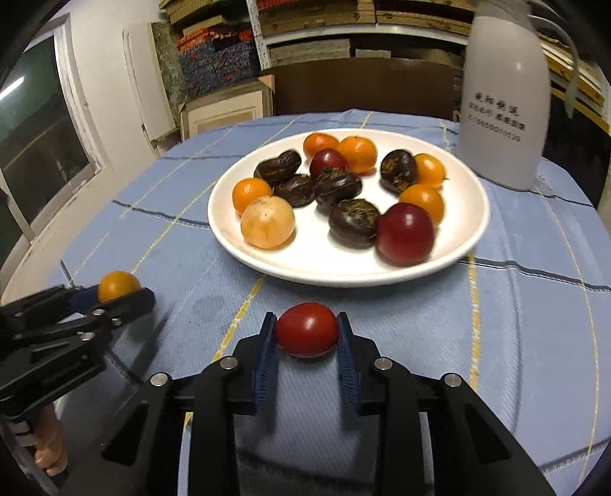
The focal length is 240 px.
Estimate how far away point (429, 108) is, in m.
0.757
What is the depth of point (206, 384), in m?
0.064
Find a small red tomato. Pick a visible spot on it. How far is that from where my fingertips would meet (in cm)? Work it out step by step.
Where the fingertips would meet: pixel (309, 324), depth ≈ 12.9 cm
Small red tomato: pixel (306, 329), depth ≈ 10.4 cm
Forward = object depth - fingertip depth = 10.4 - 12.9 = -2.5 cm
Right of the fingertips ≈ -0.1 cm
Down from the fingertips ≈ -0.5 cm
Total distance = sqrt(forward^2 + right^2 + down^2) = sqrt((-2.5)^2 + (-0.1)^2 + (-0.5)^2) = 2.6 cm
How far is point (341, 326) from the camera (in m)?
0.107
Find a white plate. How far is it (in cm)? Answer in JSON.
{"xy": [315, 259], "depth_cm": 17.0}
